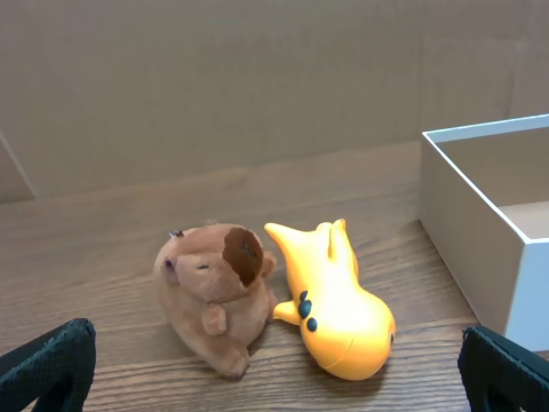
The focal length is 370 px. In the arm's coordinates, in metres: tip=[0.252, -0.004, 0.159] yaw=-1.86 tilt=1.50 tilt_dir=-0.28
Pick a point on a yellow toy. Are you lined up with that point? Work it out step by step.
Yellow toy: at (342, 316)
Where the gripper would land if it went straight down: below the image
Offset right in the image ≈ 0.024 m
Offset up in the image ≈ 0.105 m
Image right, in the arm's axes = (cos(yaw), sin(yaw)) = (cos(-1.86), sin(-1.86)) = (-0.285, -0.958)
Image up, in the arm's axes = (-sin(yaw), cos(yaw)) = (0.958, -0.285)
Move = offset right * image right + offset up * image up = 0.024 * (-0.285, -0.958) + 0.105 * (0.958, -0.285) = (0.094, -0.053) m
New position = tip + move = (0.252, -0.004) + (0.094, -0.053) = (0.346, -0.057) m
Distance to move = sqrt(0.094^2 + (-0.053)^2) = 0.108 m
Lined up (within 0.02 m)? 0.108 >= 0.02, so no
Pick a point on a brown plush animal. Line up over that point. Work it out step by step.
Brown plush animal: at (213, 268)
Where the gripper would land if it went straight down: below the image
Offset right in the image ≈ -0.057 m
Offset up in the image ≈ 0.128 m
Image right, in the arm's axes = (cos(yaw), sin(yaw)) = (cos(-1.86), sin(-1.86)) = (-0.285, -0.958)
Image up, in the arm's axes = (-sin(yaw), cos(yaw)) = (0.958, -0.285)
Move = offset right * image right + offset up * image up = -0.057 * (-0.285, -0.958) + 0.128 * (0.958, -0.285) = (0.139, 0.018) m
New position = tip + move = (0.252, -0.004) + (0.139, 0.018) = (0.391, 0.014) m
Distance to move = sqrt(0.139^2 + 0.018^2) = 0.140 m
Already lined up (within 0.02 m)? 0.140 >= 0.02, so no
